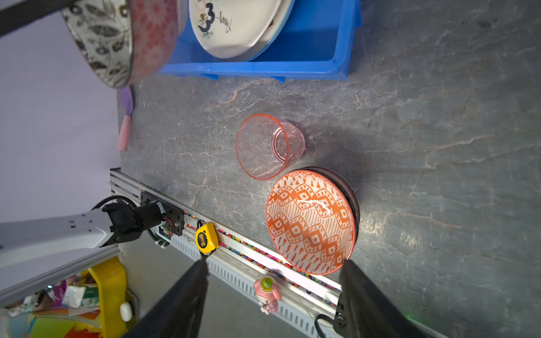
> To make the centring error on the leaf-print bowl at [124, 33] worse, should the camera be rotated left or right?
Right
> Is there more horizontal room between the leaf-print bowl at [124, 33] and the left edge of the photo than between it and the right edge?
No
